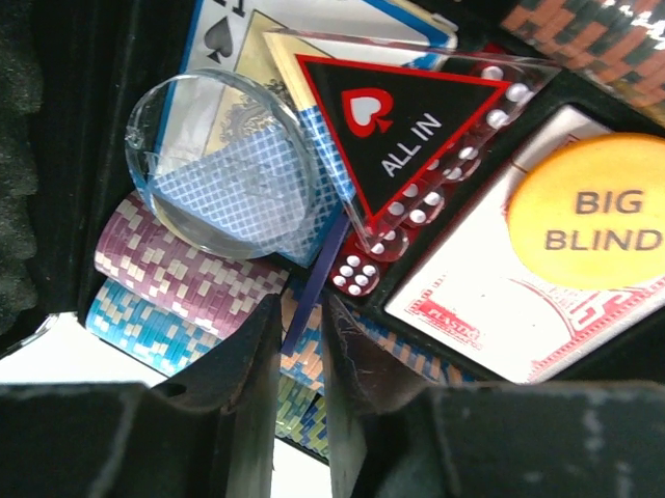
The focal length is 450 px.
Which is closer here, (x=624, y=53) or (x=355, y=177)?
(x=624, y=53)

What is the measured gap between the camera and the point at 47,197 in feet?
0.512

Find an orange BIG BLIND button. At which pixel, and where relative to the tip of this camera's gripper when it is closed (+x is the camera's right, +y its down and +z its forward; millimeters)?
(612, 211), offset (86, -28, -25)

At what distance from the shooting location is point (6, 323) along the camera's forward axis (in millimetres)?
189

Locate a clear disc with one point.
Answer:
(220, 166)

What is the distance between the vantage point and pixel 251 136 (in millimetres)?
133

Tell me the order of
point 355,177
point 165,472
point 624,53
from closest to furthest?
1. point 165,472
2. point 624,53
3. point 355,177

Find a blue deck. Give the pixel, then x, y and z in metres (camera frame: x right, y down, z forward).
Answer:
(241, 57), at (-0.026, -0.054, 0.124)

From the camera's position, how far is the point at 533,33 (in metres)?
0.097

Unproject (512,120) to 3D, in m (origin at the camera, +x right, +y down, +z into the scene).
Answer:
(0.047, -0.034, 0.120)

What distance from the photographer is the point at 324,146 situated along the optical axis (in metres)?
0.131

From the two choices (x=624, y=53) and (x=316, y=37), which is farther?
(x=316, y=37)

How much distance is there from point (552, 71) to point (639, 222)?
49mm

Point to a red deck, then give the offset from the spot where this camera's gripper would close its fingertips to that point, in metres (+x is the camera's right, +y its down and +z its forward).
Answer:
(475, 306), offset (0.060, 0.002, 0.010)

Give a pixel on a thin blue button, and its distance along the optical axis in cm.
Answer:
(311,296), 15.1 cm

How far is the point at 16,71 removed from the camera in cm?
12.0

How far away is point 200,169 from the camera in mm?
144

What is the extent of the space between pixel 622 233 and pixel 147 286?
6.05 inches

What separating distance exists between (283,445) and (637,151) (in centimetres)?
25.8

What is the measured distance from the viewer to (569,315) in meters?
0.151

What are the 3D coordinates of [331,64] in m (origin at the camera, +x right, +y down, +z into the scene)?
(0.000, -0.048, 0.118)

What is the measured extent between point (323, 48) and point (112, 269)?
0.110 metres
